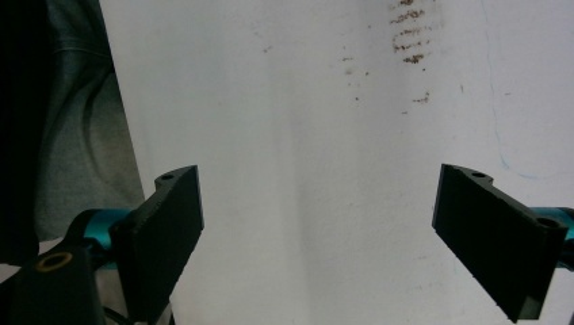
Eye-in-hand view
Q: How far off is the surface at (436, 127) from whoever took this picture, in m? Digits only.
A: 0.246
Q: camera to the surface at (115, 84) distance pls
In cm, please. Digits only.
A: 36.8
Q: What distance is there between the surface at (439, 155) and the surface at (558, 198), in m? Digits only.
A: 0.113
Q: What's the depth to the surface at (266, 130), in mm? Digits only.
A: 245
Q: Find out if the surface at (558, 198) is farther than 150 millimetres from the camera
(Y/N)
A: Y
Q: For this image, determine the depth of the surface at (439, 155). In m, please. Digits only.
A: 0.248
